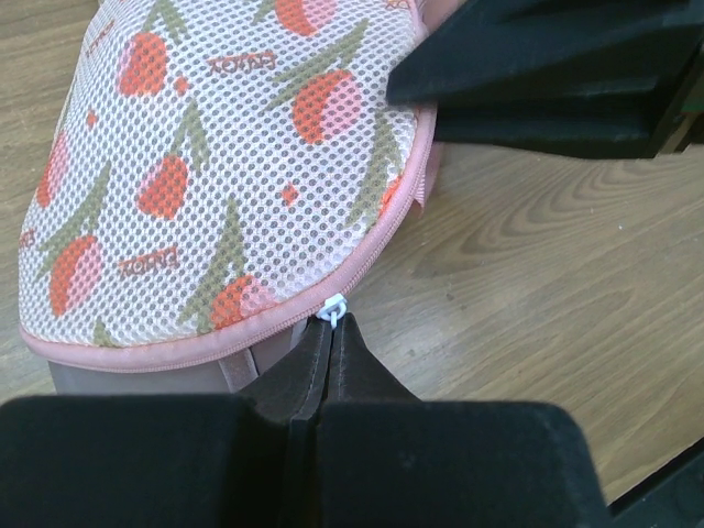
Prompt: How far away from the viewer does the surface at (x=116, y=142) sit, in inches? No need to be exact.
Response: 6 in.

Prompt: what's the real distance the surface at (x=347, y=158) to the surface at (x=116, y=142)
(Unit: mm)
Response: 85 mm.

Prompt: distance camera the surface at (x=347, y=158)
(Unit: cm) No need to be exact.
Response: 14 cm.

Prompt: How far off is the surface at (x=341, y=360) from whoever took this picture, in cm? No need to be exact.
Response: 10 cm.

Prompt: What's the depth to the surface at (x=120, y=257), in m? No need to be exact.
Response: 0.14 m.

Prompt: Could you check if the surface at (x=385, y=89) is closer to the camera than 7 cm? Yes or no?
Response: No.

